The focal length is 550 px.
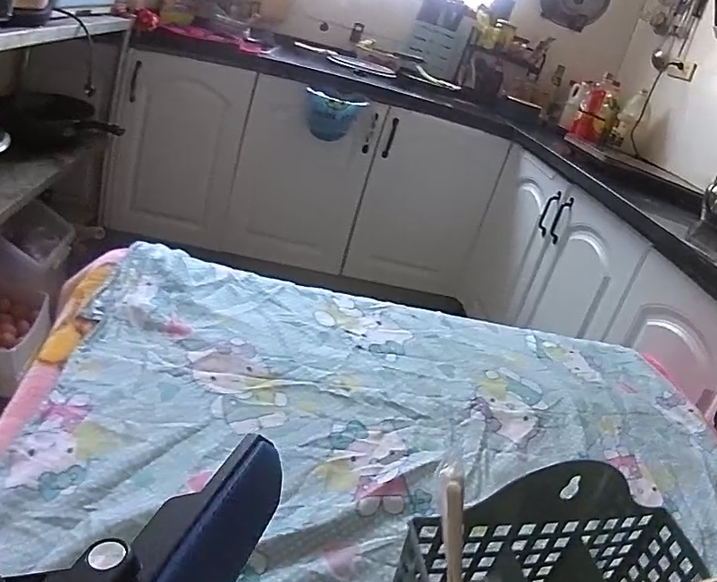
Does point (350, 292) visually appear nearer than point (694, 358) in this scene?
No

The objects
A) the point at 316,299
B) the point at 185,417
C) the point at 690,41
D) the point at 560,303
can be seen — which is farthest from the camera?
the point at 690,41

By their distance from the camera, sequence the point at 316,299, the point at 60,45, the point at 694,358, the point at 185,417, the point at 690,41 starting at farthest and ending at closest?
the point at 690,41
the point at 60,45
the point at 694,358
the point at 316,299
the point at 185,417

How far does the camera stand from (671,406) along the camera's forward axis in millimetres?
628

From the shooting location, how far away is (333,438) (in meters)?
0.469

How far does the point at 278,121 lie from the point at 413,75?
60.7 cm

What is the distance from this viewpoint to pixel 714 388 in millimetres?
707

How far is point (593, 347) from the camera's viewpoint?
73.8 cm

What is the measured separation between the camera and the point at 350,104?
4.857 feet

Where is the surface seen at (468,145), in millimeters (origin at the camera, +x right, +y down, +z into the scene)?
(331, -453, 1647)

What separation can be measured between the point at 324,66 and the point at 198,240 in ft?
2.192

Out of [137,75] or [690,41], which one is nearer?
[137,75]

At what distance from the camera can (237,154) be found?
63.50 inches

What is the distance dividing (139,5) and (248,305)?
153.2 centimetres

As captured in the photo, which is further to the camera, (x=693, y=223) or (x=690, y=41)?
(x=690, y=41)

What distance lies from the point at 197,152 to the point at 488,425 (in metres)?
1.358

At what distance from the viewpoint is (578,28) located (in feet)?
6.388

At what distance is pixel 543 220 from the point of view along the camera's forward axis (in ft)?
4.434

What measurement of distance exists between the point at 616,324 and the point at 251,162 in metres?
1.138

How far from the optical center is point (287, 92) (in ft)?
5.035

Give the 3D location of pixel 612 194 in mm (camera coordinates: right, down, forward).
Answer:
(517, -204, 1039)

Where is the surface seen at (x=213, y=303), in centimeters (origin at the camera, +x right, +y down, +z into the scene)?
(-16.5, 1.4, 60.8)

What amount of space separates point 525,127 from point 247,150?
2.864 ft
